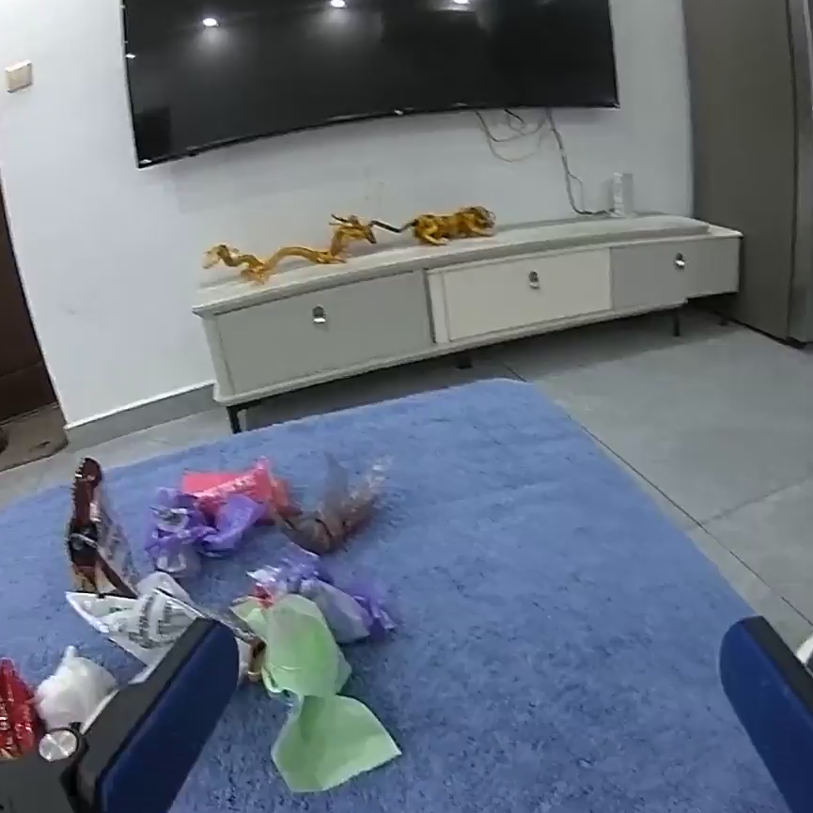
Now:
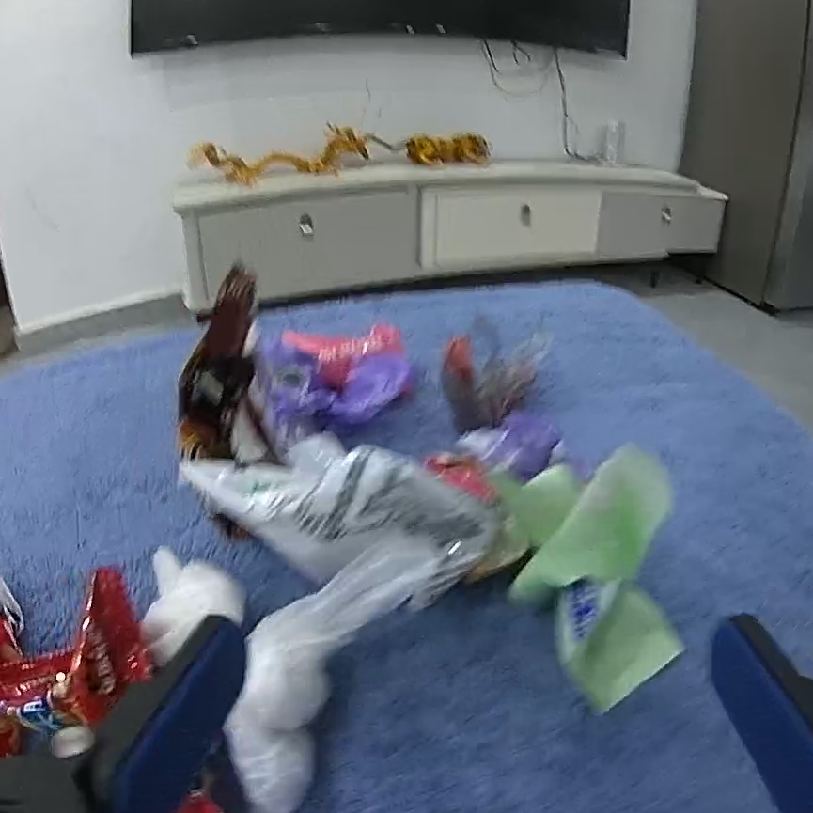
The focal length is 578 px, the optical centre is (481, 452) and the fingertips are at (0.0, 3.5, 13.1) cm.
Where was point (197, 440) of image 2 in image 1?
[84, 576]
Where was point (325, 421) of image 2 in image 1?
[204, 548]
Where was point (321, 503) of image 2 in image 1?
[131, 625]
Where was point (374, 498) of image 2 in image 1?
[161, 624]
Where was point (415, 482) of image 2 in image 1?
[187, 614]
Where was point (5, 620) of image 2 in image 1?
out of view
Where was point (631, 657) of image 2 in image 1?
[352, 753]
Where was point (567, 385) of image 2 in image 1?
[424, 498]
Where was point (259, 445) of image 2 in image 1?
[115, 580]
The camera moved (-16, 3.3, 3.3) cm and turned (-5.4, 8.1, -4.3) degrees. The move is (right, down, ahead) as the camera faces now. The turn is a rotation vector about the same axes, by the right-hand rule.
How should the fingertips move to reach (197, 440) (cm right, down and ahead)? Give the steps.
Match in image 1: (84, 576)
Lens distortion: too large to triangulate
Estimated depth: about 20.2 cm
Right of the camera: about -10.8 cm
Down from the camera: about -0.5 cm
Offset = (right, down, depth) - fingertips = (-10.8, -0.5, 20.2) - (0.0, 3.5, 13.1) = (-10.8, -4.0, 7.1) cm
Between the fingers? no
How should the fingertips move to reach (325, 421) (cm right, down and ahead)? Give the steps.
Match in image 1: (204, 548)
Lens distortion: too large to triangulate
Estimated depth: about 30.4 cm
Right of the camera: about -8.4 cm
Down from the camera: about -1.7 cm
Offset = (right, down, depth) - fingertips = (-8.4, -1.7, 30.4) - (0.0, 3.5, 13.1) = (-8.4, -5.2, 17.3) cm
Between the fingers? no
